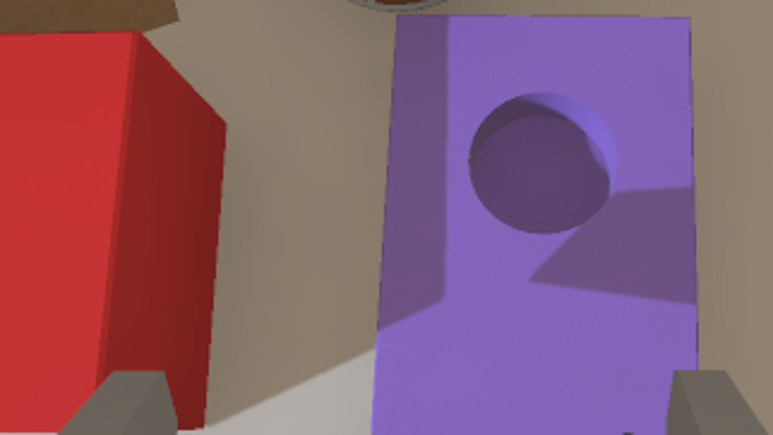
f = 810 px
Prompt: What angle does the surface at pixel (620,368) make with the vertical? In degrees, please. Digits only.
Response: 90

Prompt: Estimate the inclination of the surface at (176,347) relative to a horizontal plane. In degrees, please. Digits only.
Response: 90

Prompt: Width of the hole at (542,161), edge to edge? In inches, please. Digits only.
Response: 1.2

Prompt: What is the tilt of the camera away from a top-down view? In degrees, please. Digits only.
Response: 16

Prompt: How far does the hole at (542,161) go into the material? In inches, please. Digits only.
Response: 0.5

